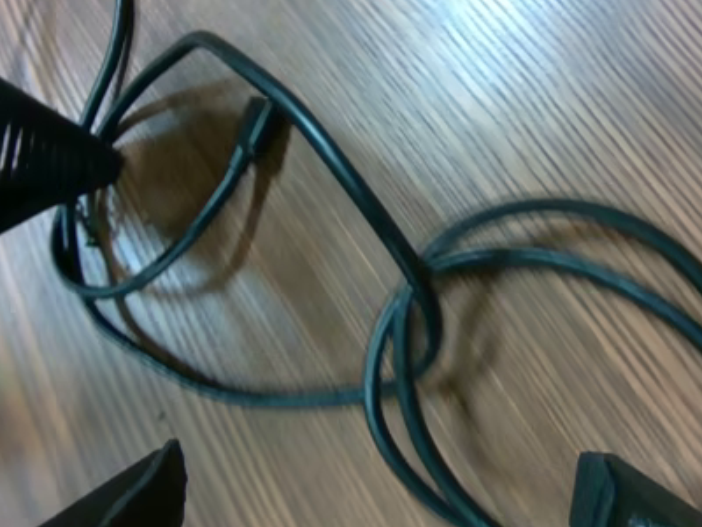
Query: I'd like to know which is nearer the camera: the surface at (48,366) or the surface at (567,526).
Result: The surface at (567,526)
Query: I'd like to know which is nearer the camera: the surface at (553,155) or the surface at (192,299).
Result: The surface at (553,155)
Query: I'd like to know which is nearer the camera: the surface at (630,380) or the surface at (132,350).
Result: The surface at (630,380)
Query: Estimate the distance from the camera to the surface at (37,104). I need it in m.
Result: 0.207 m
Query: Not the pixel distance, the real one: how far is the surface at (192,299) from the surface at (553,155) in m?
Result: 0.148 m
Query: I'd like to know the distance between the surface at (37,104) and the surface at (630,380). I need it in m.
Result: 0.215 m
